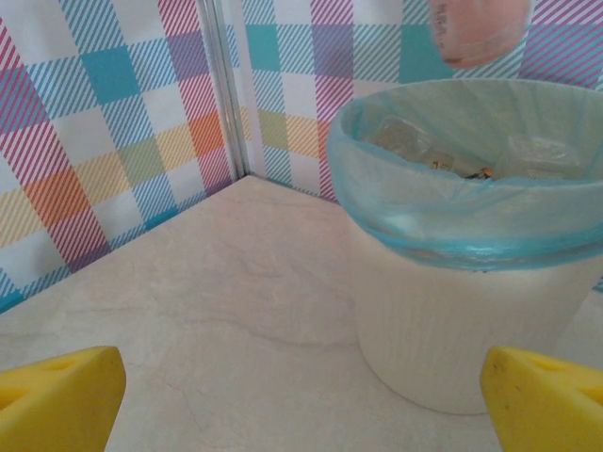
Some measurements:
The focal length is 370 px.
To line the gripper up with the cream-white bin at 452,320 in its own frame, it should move 13.0 centimetres right and 13.7 centimetres down.
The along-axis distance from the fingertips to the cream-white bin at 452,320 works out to 17.9 centimetres.
